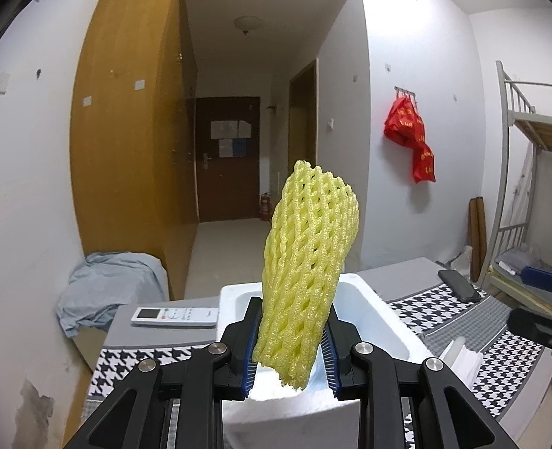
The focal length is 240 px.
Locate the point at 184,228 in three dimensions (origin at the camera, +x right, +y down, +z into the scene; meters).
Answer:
(-0.914, 0.034, 2.256)

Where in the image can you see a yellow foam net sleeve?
[307,267]

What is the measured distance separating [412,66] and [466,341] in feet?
5.876

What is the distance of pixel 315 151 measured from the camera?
7.016 feet

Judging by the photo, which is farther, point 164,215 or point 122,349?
point 164,215

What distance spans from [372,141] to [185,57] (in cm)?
201.8

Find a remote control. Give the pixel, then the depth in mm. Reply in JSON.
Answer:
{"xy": [174, 317], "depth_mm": 418}

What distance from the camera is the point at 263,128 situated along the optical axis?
12.029 ft

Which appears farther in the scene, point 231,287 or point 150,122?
point 150,122

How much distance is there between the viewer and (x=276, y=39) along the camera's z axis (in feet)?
7.465

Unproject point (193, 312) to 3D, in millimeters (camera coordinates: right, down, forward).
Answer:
(-171, 176, 438)

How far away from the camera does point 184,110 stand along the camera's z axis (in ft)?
7.384

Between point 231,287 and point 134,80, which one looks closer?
point 231,287

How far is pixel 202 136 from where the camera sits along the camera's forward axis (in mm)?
3468

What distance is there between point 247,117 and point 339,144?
2.362 metres

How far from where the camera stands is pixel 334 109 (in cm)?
170.2

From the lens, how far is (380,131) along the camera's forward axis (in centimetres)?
132.1

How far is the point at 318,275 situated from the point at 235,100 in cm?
396.2

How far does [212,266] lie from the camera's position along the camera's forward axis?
2320 millimetres

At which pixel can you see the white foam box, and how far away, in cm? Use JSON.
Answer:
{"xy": [380, 324], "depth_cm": 20.3}
